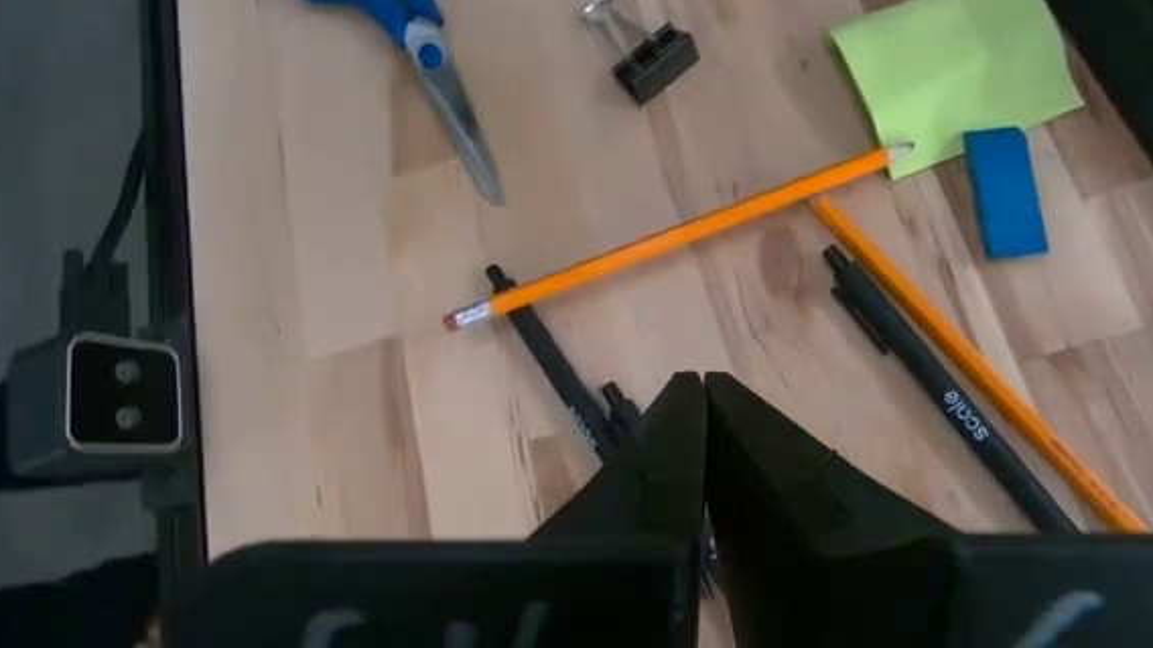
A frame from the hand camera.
Question: If your eyes travel up the frame, which of the black clip or the small blue block at (1009, 189) is the final one they meet?
Answer: the black clip

Question: To keep a tool well away from the black clip, on which side of the small blue block at (1009, 189) should it wait, right or left in the image?
Answer: right

Question: After a horizontal flip of the picture, which one should I tell a viewer is the leftmost, the small blue block at (1009, 189) or the black clip?
Answer: the small blue block

